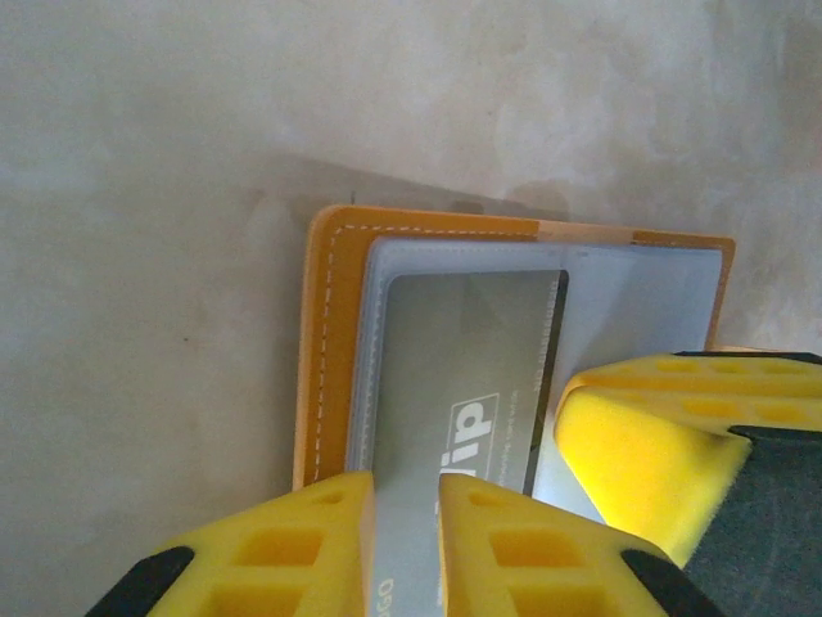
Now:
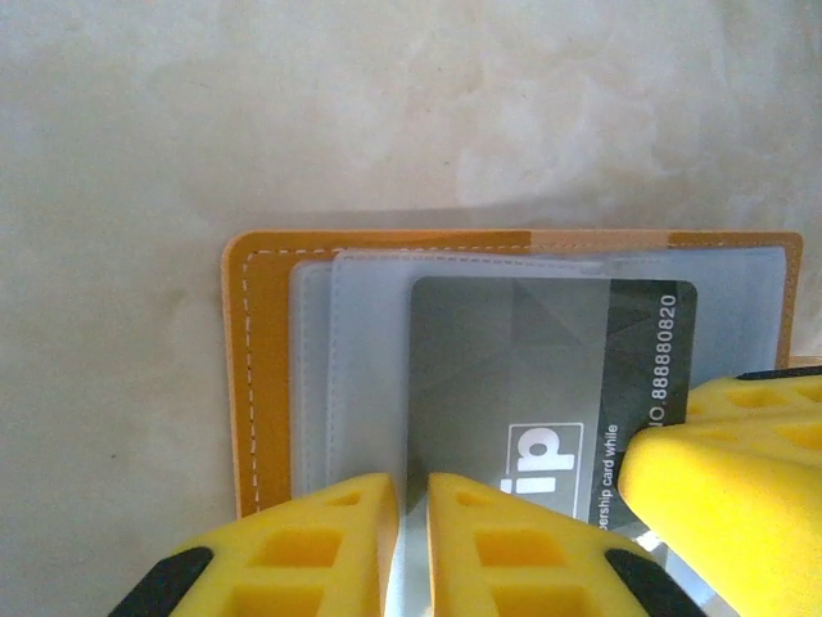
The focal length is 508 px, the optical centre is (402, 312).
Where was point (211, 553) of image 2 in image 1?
on the gripper
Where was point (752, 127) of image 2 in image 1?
[726, 128]
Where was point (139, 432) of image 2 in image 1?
[211, 321]
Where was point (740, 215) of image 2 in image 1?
[711, 205]
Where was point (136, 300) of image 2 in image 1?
[223, 192]
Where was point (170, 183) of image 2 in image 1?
[265, 87]
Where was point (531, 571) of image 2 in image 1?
on the gripper
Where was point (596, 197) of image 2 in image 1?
[603, 167]
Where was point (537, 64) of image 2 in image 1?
[569, 38]
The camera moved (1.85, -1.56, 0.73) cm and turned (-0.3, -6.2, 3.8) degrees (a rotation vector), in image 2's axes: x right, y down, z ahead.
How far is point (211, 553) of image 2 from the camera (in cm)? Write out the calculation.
In image 1: it moves with the camera, so can't triangulate
Estimated depth ≈ 6.2 cm
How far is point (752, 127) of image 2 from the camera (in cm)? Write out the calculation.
In image 1: (726, 128)
Lens distortion: small
With the camera's turn undone = (726, 128) rotated by (0.3, 6.2, -3.8) degrees = (796, 86)
Disparity in x = 796 − 752 = 44 px
Pixels from centre = 796 − 402 = 394 px
Depth = (focal length × move right − pixels from centre × move ahead) ÷ disparity = (508 × 1.85 − 394 × 0.73) ÷ 44 = (939.8 − 287.62) ÷ 44 = 652.18 ÷ 44 = 14.8 cm
